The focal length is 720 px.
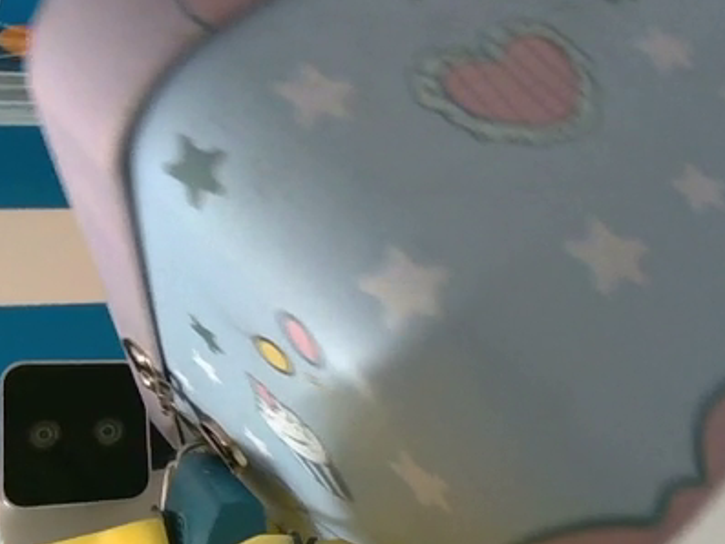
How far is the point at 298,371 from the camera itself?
0.067m

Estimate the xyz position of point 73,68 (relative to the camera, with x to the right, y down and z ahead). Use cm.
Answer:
(-2.9, -2.0, 7.1)

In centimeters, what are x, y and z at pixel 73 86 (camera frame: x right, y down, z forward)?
(-2.9, -1.9, 7.1)

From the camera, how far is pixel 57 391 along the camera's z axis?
0.198 m

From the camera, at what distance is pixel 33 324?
2.393 ft

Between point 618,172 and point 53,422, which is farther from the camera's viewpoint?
point 53,422

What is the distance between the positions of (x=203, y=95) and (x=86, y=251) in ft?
2.483

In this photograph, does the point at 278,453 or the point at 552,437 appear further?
the point at 278,453

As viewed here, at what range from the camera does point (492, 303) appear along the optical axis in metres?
0.057

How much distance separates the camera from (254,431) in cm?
9.1

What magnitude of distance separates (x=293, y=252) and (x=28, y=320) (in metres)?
0.755

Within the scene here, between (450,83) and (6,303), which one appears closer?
(450,83)

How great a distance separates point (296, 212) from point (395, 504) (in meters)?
0.030

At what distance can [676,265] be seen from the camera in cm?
6.2

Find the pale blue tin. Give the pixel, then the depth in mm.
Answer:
(504, 230), 59 mm

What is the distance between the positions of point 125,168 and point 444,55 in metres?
0.032

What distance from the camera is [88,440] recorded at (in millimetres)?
198

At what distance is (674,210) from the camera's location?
64 mm
